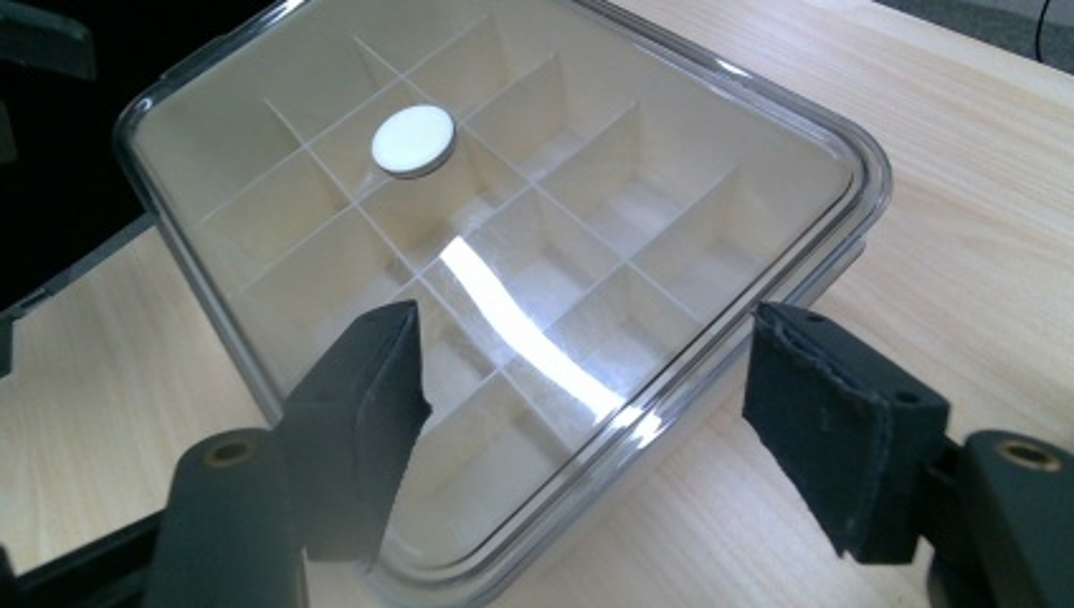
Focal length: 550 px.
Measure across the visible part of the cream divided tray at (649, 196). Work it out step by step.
Actual span ≈ 20.2 cm
Opposite edges: (258, 399), (657, 31)
Span in pixels = √((657 - 258)² + (399 - 31)²) = 543 px
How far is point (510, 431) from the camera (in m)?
0.236
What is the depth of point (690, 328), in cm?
20.3
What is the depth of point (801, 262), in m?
0.159
